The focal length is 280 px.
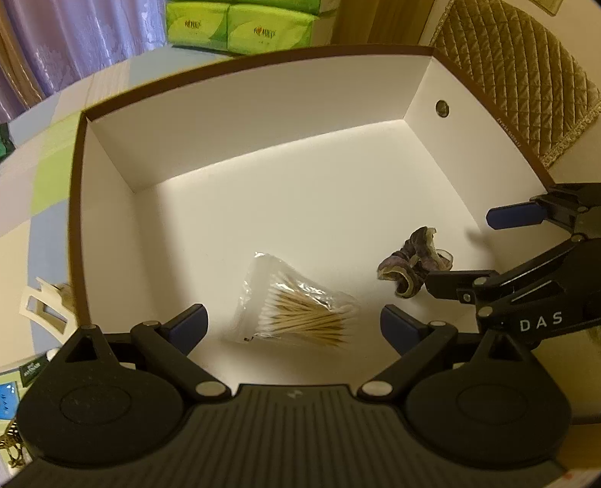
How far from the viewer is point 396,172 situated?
0.965 ft

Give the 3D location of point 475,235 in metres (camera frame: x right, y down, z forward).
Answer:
(0.195, -0.009, 0.273)

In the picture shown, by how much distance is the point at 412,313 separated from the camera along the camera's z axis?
0.765ft

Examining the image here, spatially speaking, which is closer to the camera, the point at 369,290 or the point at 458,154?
the point at 369,290

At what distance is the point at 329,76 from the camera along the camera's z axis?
22.5cm

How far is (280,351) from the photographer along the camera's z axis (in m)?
0.211

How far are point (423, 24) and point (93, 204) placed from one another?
0.860 m

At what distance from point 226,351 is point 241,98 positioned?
206 mm

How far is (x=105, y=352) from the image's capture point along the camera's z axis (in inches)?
2.64

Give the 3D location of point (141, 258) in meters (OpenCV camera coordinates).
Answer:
(-0.138, 0.013, 0.220)

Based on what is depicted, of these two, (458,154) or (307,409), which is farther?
(458,154)

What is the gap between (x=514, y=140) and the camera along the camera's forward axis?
193 millimetres

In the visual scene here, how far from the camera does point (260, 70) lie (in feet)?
0.632

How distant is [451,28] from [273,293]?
0.702 m

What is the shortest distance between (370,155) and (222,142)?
0.523ft

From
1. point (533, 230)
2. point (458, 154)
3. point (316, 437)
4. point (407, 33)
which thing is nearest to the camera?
point (316, 437)

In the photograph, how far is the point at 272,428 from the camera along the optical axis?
1.93 inches

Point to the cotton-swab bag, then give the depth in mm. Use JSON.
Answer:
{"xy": [299, 308], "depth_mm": 208}
